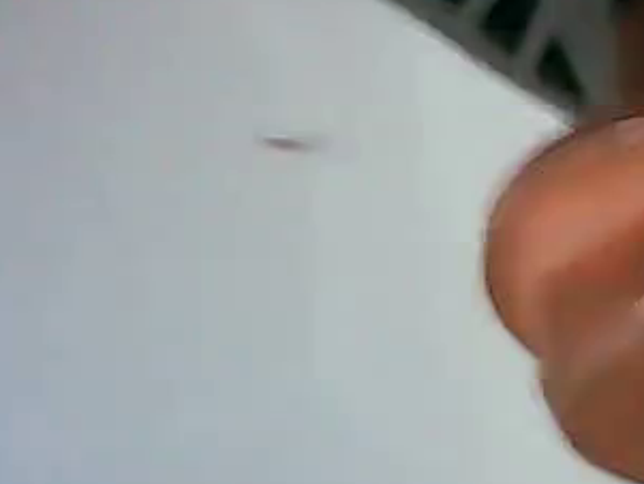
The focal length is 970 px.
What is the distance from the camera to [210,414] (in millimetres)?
260

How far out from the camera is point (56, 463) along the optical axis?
0.264 m

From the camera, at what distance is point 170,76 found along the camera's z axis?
252 millimetres

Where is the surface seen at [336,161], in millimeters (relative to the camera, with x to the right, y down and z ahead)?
(4, -20, 250)

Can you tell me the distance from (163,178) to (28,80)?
40mm

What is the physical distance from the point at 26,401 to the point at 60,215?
5.0 cm

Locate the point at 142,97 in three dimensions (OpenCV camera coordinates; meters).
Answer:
(-0.044, -0.036, 0.253)

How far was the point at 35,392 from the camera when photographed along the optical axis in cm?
26.3

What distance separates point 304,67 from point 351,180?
3.0cm

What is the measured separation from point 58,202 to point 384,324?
88 mm

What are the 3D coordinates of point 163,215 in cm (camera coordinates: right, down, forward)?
(-4.0, -0.7, 25.6)

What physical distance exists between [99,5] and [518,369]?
0.458 feet

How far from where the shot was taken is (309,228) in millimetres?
253

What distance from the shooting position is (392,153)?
248 mm

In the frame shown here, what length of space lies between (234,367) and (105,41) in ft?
0.287

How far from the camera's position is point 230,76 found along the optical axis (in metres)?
0.251

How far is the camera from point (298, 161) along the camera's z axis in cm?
25.1

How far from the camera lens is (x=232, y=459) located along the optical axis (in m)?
0.260
